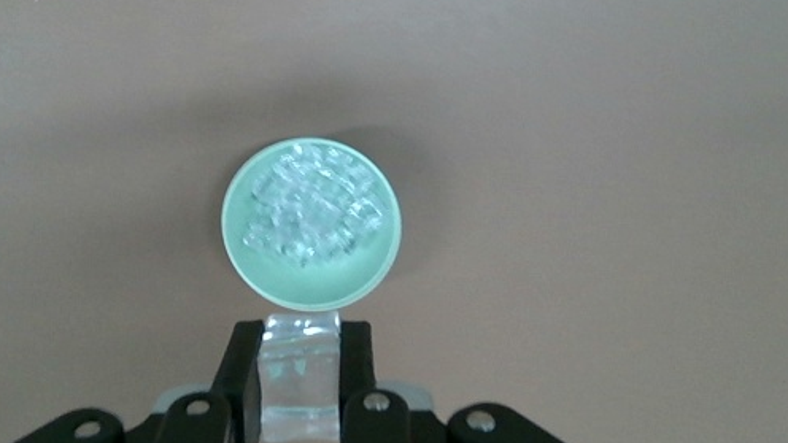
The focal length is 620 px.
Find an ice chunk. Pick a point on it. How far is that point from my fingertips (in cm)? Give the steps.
Where the fingertips would meet: at (301, 354), depth ≈ 16.4 cm
Ice chunk: at (301, 381), depth ≈ 14.4 cm
Ahead = object depth − fingertip depth = 14.4 − 16.4 = -2.0 cm
Right of the fingertips ≈ 0.1 cm
Down from the fingertips ≈ -0.1 cm
Distance = √(ahead² + right² + down²) = √((-2.0)² + 0.1² + (-0.1)²) = 2.0 cm
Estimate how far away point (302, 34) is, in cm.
49.5
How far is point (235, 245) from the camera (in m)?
0.48
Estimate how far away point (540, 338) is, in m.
0.53
